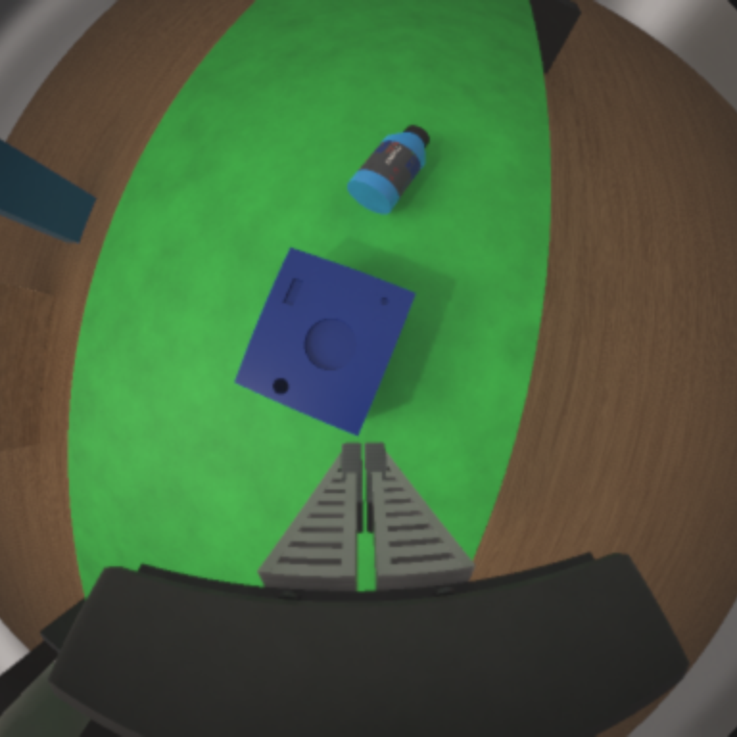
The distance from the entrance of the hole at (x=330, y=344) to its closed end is 0.6 cm.
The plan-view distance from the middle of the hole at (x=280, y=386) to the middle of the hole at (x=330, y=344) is 4.9 cm.
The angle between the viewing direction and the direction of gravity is 1 deg.
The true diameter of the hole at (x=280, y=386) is 1.3 cm.
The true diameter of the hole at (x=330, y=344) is 3.9 cm.
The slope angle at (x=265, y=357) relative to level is 0 deg.
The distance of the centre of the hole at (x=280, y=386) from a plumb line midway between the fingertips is 6.9 cm.
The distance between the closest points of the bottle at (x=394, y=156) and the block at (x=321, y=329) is 8.3 cm.
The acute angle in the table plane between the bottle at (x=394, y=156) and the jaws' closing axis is 56 deg.
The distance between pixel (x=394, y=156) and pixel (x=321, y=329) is 18.0 cm.
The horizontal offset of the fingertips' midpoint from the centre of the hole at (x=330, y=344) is 6.0 cm.
